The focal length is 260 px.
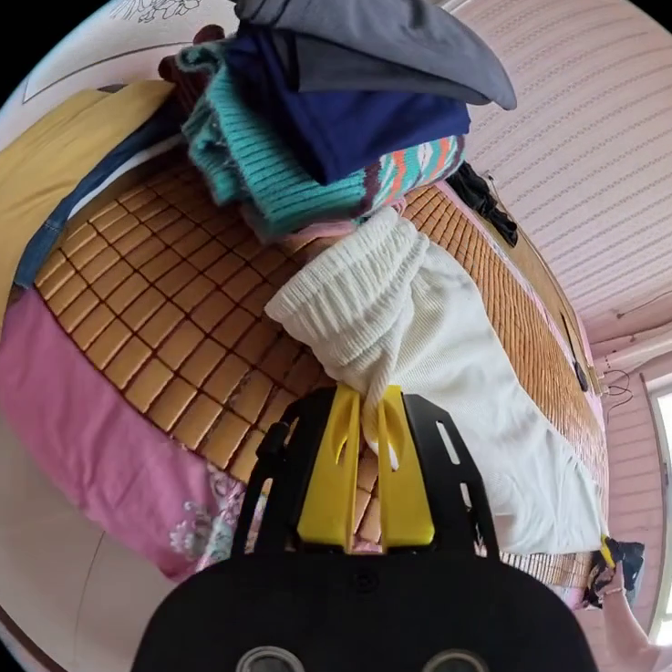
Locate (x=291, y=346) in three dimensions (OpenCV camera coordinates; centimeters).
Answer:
(-4.1, 1.0, 23.8)

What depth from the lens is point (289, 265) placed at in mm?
279

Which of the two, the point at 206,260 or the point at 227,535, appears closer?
the point at 227,535

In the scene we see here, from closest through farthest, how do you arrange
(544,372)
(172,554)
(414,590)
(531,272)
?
(414,590), (172,554), (544,372), (531,272)

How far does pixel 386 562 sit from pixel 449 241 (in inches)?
24.87

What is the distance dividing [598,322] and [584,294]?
0.342 m

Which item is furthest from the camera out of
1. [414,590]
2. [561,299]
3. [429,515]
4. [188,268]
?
[561,299]

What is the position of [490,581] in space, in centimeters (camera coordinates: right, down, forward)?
(3.2, 5.2, 3.1)

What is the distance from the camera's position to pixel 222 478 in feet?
0.535

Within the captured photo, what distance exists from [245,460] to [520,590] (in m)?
0.189

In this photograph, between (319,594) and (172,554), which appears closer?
(319,594)

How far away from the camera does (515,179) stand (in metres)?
1.295

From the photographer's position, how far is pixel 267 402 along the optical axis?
8.05 inches

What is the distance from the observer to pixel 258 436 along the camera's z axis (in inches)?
7.38

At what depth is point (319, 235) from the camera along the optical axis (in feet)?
1.040

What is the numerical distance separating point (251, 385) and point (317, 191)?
0.547 ft

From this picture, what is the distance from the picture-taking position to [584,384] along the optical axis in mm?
832

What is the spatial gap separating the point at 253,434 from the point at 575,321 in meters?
2.107

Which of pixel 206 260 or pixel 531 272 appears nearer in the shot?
pixel 206 260

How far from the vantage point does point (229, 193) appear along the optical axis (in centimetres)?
18.7

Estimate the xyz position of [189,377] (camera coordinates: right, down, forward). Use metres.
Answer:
(-0.117, 0.028, 0.186)

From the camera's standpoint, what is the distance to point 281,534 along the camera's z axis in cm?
5.4

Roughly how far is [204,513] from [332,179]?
0.266 m
